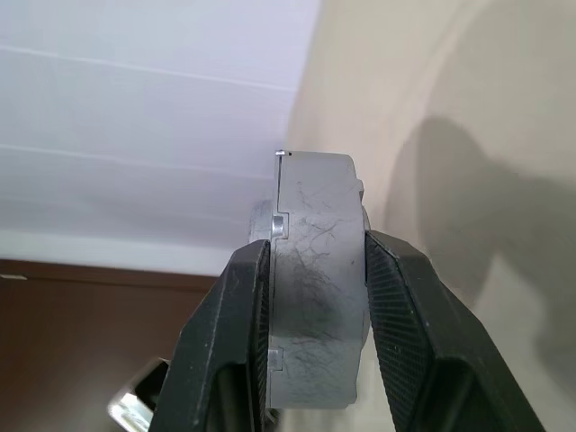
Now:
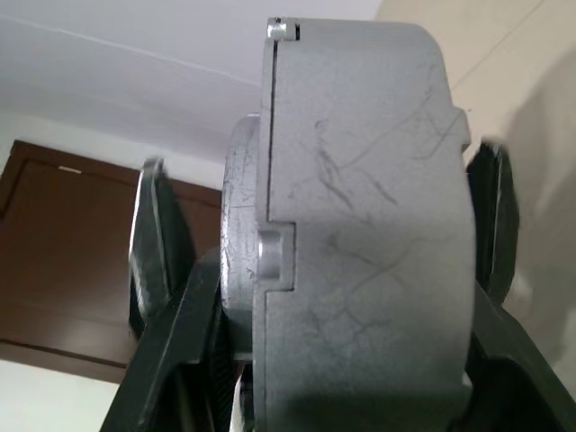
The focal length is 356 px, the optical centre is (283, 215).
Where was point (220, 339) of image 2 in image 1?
on the gripper
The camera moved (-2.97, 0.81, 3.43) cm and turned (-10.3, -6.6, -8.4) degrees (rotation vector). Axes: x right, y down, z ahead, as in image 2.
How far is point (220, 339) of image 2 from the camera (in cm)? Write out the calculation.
In image 1: it moves with the camera, so can't triangulate
Estimated depth ≈ 6.3 cm
